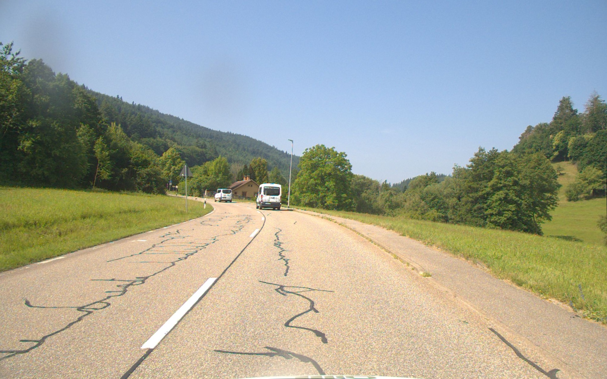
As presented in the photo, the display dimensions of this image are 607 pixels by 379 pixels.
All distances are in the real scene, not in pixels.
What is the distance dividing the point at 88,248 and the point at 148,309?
7174 millimetres

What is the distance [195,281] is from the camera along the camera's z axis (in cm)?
851

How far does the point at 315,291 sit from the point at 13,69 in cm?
6475

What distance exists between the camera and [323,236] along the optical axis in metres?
17.7

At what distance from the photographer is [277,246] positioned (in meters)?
14.1

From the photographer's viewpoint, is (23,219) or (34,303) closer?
(34,303)

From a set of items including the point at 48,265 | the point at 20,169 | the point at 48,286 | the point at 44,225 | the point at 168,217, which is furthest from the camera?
the point at 20,169

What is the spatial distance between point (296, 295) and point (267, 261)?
11.6ft

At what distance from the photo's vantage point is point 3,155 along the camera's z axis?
58.5 meters

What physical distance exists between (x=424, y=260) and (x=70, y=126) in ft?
210

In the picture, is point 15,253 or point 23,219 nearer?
point 15,253

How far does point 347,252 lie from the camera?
12848mm

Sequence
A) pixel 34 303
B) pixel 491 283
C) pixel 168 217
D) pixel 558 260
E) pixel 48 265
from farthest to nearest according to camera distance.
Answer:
1. pixel 168 217
2. pixel 558 260
3. pixel 48 265
4. pixel 491 283
5. pixel 34 303

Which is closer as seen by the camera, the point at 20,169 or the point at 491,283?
the point at 491,283

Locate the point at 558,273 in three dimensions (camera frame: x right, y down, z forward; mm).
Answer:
(4472, 1496, 9136)

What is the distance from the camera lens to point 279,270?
9719 mm

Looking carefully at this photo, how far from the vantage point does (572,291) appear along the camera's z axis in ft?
24.9

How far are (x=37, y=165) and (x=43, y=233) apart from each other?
51.8 m

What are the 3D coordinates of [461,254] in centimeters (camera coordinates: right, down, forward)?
(361, 152, 1204)

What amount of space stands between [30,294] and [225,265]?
3.81 meters

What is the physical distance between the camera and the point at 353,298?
7.35 m

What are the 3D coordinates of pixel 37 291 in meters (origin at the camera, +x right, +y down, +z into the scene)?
(-3.95, 1.47, 7.44)

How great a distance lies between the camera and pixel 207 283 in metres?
8.31
